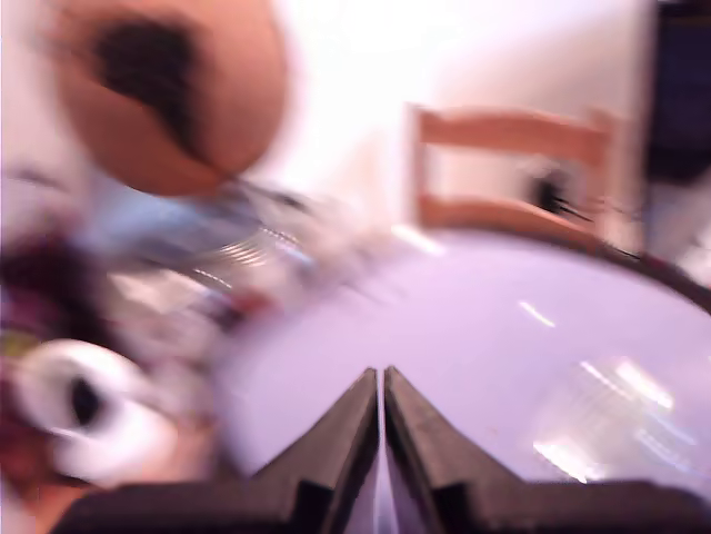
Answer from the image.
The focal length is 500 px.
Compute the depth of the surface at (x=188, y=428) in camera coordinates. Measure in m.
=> 0.465m.
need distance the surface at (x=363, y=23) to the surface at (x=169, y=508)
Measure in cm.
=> 85.9cm.
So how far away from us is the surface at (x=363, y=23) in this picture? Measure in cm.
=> 80.8cm.
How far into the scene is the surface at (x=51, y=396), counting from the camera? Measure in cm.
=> 45.6cm.
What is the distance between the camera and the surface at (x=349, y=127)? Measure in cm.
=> 84.8cm.
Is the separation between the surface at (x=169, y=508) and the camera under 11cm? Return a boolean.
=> True
